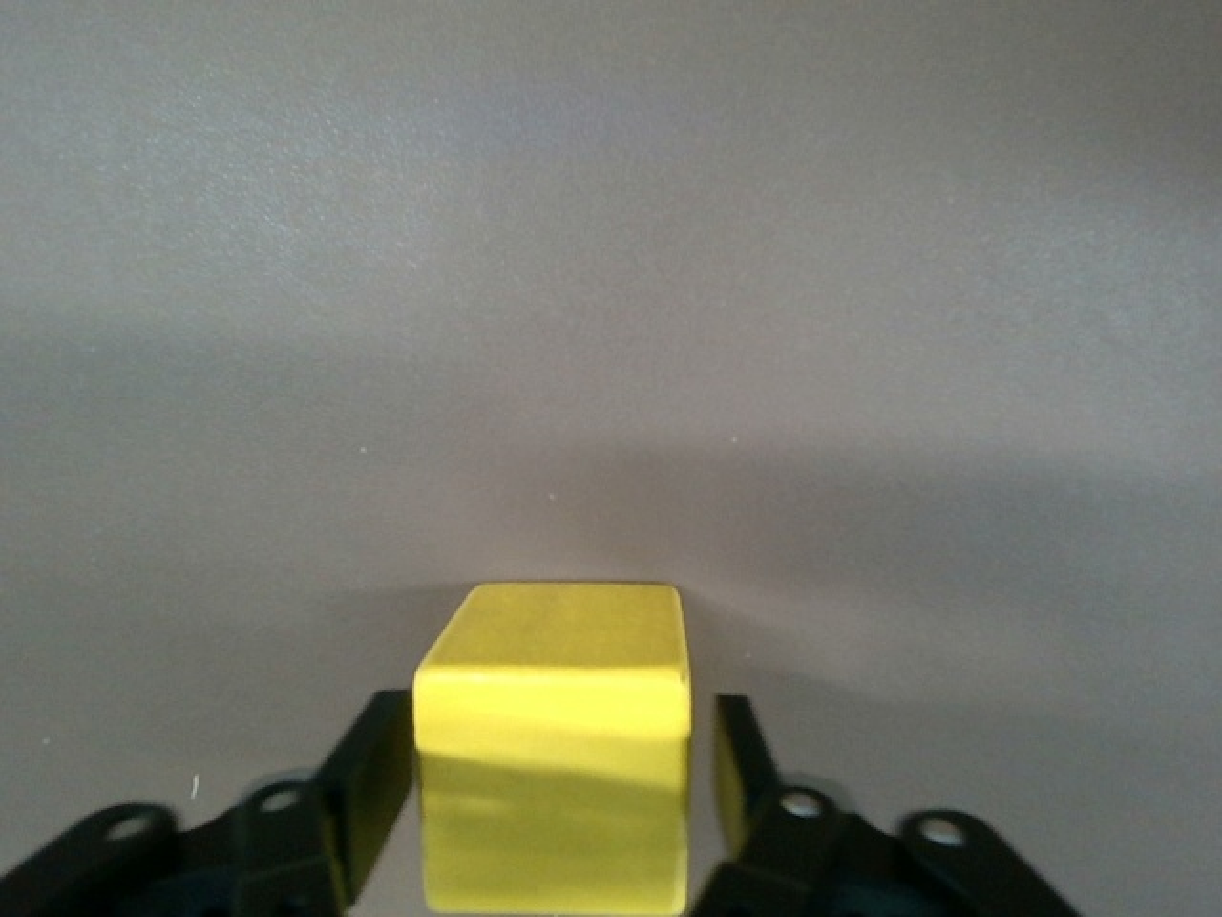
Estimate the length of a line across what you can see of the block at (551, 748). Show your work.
Physical size ≈ 4.8 cm
Endpoints: (419, 748), (688, 748)
Size in pixels = 688 - 419 = 269 px
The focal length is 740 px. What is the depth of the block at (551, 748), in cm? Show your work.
Depth = focal length · physical size / size in pixels = 740 · 4.8 / 269 = 13.2 cm
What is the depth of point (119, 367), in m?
0.178
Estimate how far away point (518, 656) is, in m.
0.139
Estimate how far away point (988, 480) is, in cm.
17.6
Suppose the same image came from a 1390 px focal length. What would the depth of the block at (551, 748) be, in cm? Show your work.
Depth = focal length · physical size / size in pixels = 1390 · 4.8 / 269 = 24.8 cm
